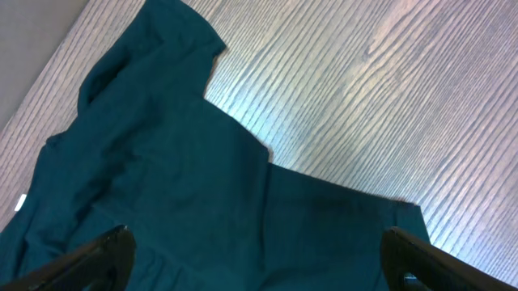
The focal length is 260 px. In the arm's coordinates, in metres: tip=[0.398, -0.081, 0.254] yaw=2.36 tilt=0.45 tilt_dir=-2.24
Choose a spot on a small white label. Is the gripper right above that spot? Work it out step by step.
Small white label: at (24, 195)
Where the gripper would land: (267, 174)
Gap right in the image ≈ -0.355 m
Gap up in the image ≈ -0.035 m
Image right, in the arm's axes = (cos(yaw), sin(yaw)) = (cos(2.36), sin(2.36)) = (-0.710, 0.704)
Image up, in the arm's axes = (-sin(yaw), cos(yaw)) = (-0.704, -0.710)
Move = gap right × image right + gap up × image up = -0.355 × (-0.710, 0.704) + (-0.035) × (-0.704, -0.710) = (0.277, -0.225) m
New position = tip + move = (0.398, -0.081) + (0.277, -0.225) = (0.675, -0.306) m
Length of the move = √(0.277² + (-0.225)²) = 0.357 m
Lined up (within 0.02 m)? 0.357 ≥ 0.02, so no
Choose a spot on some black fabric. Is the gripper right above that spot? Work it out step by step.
Black fabric: at (155, 166)
Where the gripper would land: (267, 174)
Gap right in the image ≈ -0.156 m
Gap up in the image ≈ 0.009 m
Image right, in the arm's axes = (cos(yaw), sin(yaw)) = (cos(2.36), sin(2.36)) = (-0.710, 0.704)
Image up, in the arm's axes = (-sin(yaw), cos(yaw)) = (-0.704, -0.710)
Move = gap right × image right + gap up × image up = -0.156 × (-0.710, 0.704) + 0.009 × (-0.704, -0.710) = (0.104, -0.116) m
New position = tip + move = (0.398, -0.081) + (0.104, -0.116) = (0.502, -0.197) m
Length of the move = √(0.104² + (-0.116)²) = 0.156 m
Lined up (within 0.02 m)? 0.156 ≥ 0.02, so no
